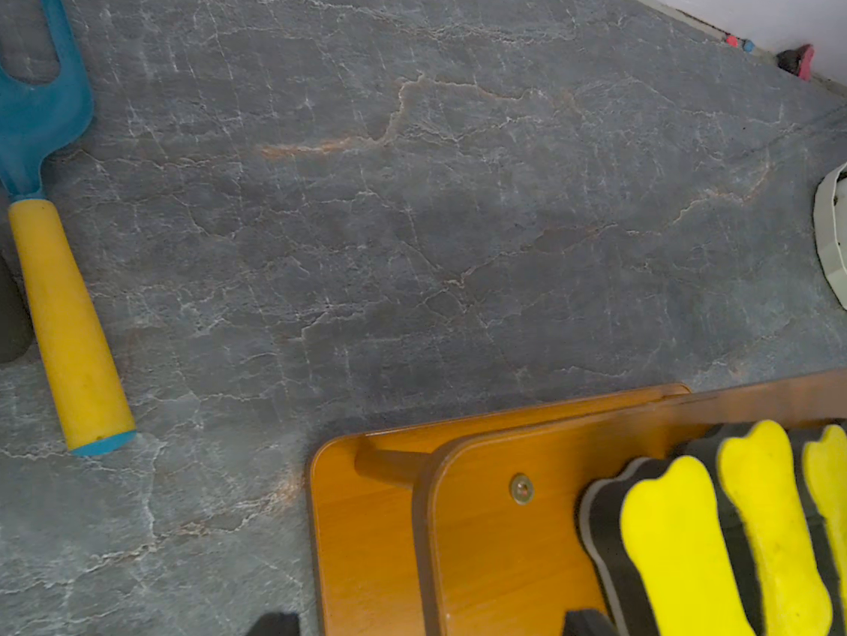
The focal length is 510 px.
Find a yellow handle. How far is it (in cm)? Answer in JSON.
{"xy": [88, 396], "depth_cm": 20.3}
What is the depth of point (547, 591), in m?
0.143
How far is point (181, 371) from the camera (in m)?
0.240
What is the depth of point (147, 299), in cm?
23.8
